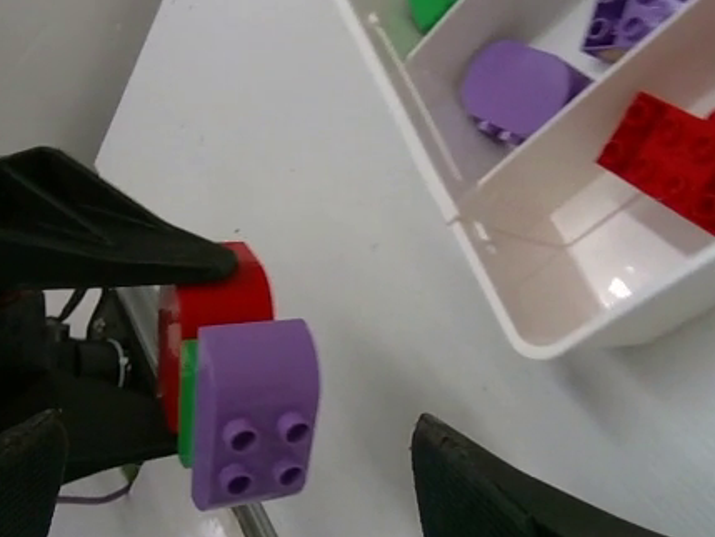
Q: With respect to the picture, does the purple brick located at (259, 376) head down or up to reach the red lego located at (700, 169)?
A: Up.
Q: To reach the purple brick located at (259, 376), which way would the red lego located at (700, 169) need to slide across the image, right or left?
A: Left.
Q: Is the purple brick located at (259, 376) narrow enough to fit in a gripper that opens to 9 cm?
A: Yes.
